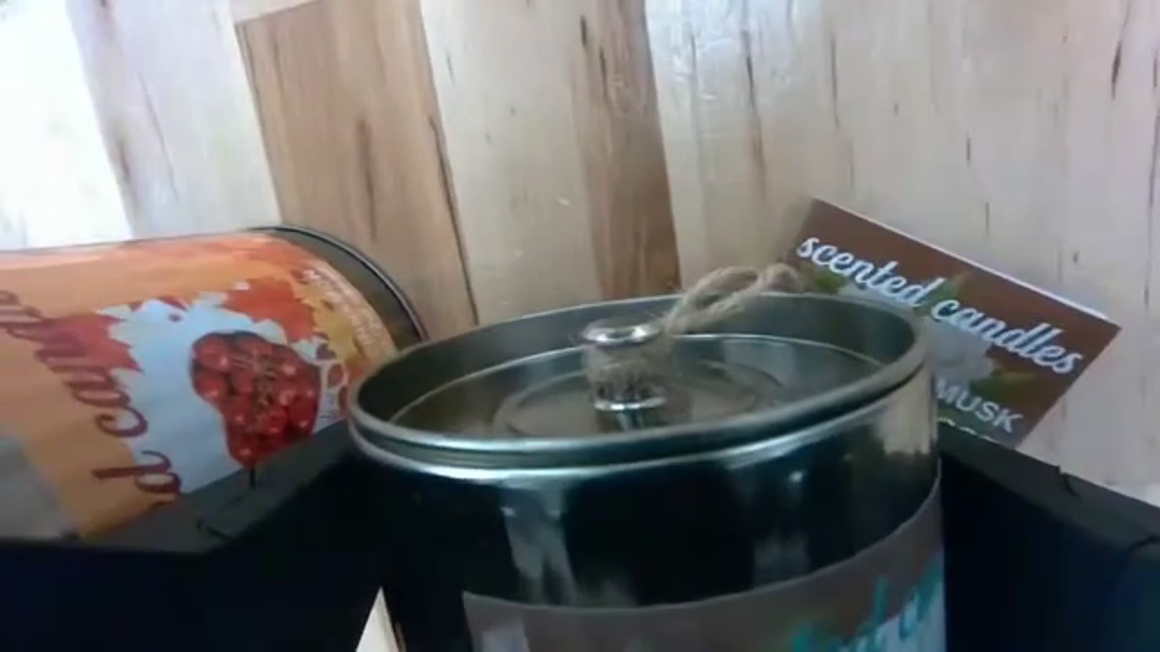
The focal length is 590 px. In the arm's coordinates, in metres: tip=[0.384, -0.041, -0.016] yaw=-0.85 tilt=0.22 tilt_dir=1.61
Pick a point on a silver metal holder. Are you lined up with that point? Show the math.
Silver metal holder: at (653, 455)
Where the gripper would land: (639, 433)
Offset right in the image ≈ 0.005 m
Offset up in the image ≈ 0.017 m, after correcting for the viewing angle (in raw pixels, the point is below the landing spot)
Image right, in the arm's axes = (cos(yaw), sin(yaw)) = (cos(-0.85), sin(-0.85)) = (0.660, -0.751)
Image up, in the arm's axes = (-sin(yaw), cos(yaw)) = (0.751, 0.660)
Move = offset right × image right + offset up × image up = 0.005 × (0.660, -0.751) + 0.017 × (0.751, 0.660) = (0.016, 0.007) m
Target = tip + move = (0.384, -0.041) + (0.016, 0.007) = (0.400, -0.034) m
Distance to move = √(0.016² + 0.007²) = 0.017 m
Lined up (within 0.02 m)? 0.017 < 0.02, so yes
